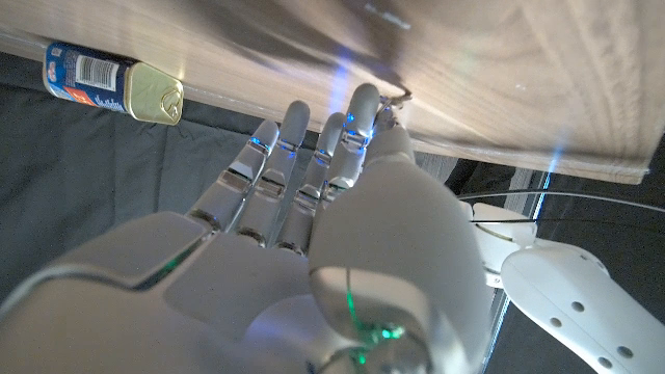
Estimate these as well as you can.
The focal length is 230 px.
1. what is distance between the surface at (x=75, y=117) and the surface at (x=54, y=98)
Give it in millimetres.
43
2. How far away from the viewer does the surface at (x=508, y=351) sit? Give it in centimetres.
137
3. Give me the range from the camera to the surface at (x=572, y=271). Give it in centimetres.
22
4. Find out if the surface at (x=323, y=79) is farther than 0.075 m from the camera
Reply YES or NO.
YES
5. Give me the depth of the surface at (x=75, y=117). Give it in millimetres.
509
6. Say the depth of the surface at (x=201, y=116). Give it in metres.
0.66
